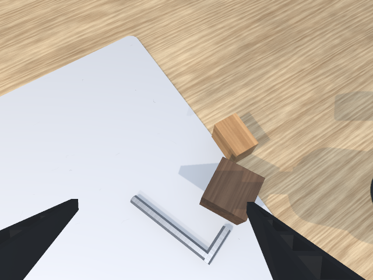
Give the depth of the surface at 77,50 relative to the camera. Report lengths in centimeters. Somewhere near 31.3 centimeters.
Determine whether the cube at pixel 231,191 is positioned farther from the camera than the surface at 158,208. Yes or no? No
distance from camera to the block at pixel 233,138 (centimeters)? Roughly 23.6 centimeters from the viewpoint.
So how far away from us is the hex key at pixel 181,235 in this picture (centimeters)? Roughly 22.5 centimeters from the viewpoint.
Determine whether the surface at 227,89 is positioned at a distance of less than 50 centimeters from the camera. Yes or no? Yes
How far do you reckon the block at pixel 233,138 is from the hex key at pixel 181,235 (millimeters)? The distance is about 97 millimeters.
